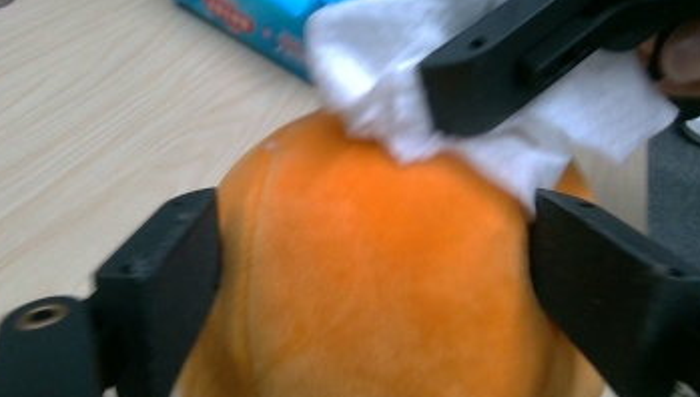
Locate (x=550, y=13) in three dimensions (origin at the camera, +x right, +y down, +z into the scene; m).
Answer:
(0.040, -0.037, 0.086)

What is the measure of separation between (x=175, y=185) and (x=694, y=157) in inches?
58.30

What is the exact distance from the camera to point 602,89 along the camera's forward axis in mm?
107

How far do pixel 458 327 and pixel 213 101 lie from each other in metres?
0.23

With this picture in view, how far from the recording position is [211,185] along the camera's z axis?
227 millimetres

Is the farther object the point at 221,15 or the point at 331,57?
the point at 221,15

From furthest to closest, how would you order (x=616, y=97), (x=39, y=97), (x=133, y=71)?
(x=133, y=71) > (x=39, y=97) > (x=616, y=97)

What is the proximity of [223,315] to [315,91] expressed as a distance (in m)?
0.23

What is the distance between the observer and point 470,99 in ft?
0.29

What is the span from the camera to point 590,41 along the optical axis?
9.1 cm

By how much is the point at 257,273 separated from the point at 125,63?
0.918ft

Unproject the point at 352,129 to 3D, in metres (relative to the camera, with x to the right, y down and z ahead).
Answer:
(0.000, -0.015, 0.096)

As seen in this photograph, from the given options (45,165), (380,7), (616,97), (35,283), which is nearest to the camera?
(380,7)

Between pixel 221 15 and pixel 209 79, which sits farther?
pixel 221 15

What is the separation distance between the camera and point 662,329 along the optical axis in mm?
65

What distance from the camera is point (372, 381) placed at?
8.7 cm

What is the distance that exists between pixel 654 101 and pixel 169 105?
0.821ft

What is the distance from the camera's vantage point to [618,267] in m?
0.07

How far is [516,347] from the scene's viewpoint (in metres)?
0.08

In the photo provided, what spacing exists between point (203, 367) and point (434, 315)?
48mm

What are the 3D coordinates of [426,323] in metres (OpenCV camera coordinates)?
(0.015, 0.026, 0.090)

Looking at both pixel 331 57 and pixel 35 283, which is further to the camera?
pixel 35 283

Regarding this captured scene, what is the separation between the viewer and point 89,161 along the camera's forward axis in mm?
232
